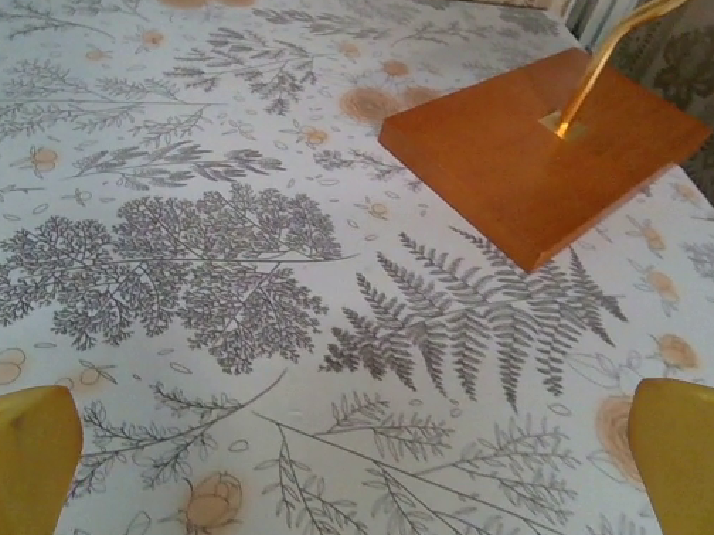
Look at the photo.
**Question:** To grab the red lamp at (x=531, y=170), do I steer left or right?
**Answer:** Right

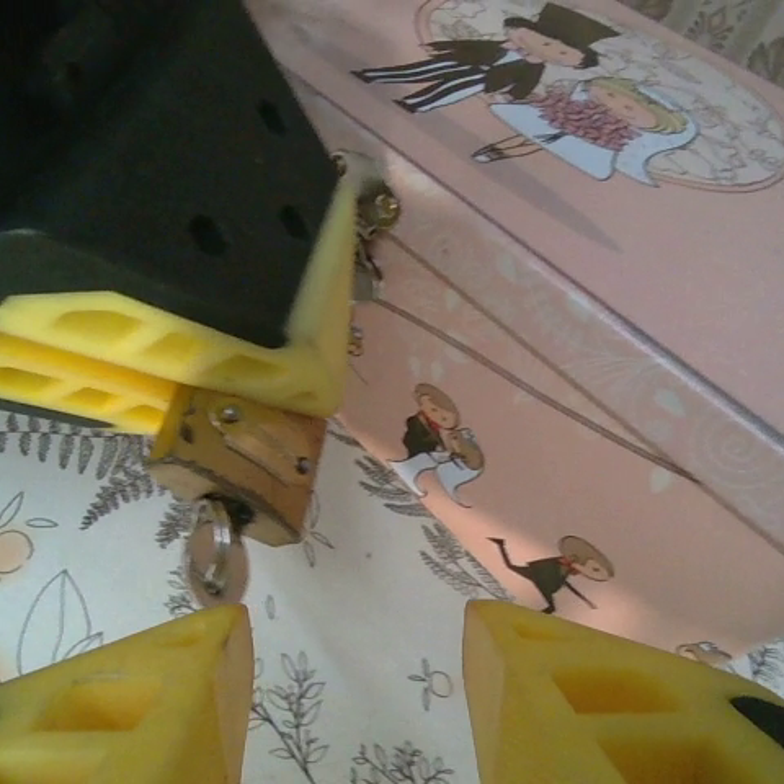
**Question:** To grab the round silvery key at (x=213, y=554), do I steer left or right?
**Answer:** Left

